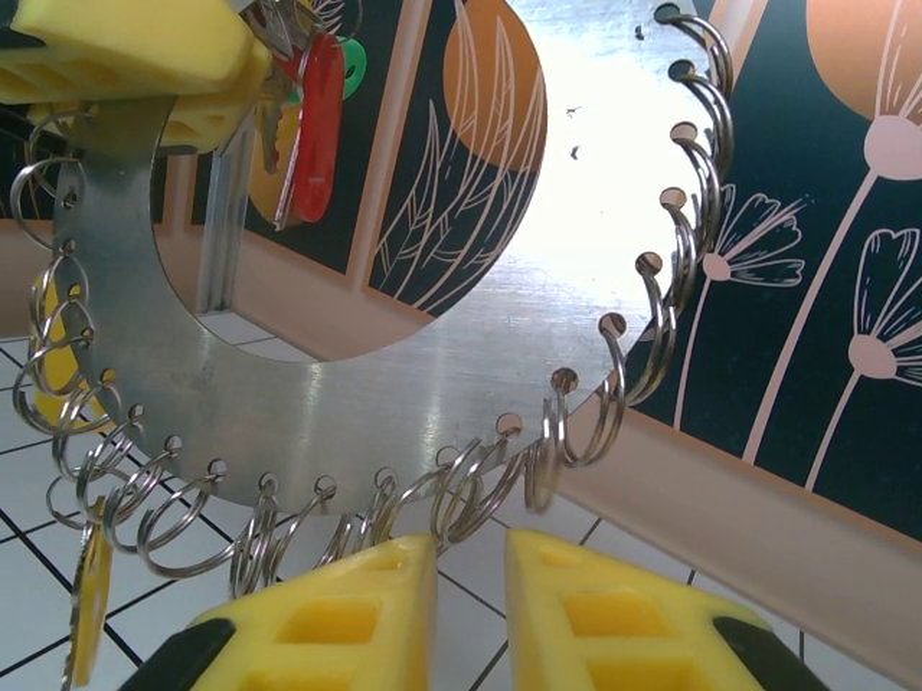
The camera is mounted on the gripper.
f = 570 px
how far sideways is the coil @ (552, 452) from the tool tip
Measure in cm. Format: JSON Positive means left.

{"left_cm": -1.5}

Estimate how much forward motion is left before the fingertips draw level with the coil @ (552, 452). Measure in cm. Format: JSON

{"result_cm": 1.7}

